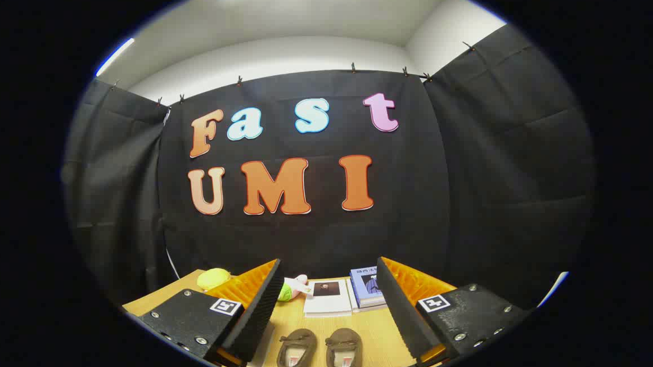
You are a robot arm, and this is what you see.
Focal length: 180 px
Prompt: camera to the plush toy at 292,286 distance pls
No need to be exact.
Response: 54 centimetres

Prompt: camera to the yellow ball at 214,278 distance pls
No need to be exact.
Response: 57 centimetres

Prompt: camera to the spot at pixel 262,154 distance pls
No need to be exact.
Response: 89 centimetres

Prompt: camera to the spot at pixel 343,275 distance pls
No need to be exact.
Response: 83 centimetres

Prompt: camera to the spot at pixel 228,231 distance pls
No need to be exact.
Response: 85 centimetres

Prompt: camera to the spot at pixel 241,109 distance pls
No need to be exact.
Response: 93 centimetres

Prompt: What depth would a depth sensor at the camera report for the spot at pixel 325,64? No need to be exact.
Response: 104 centimetres

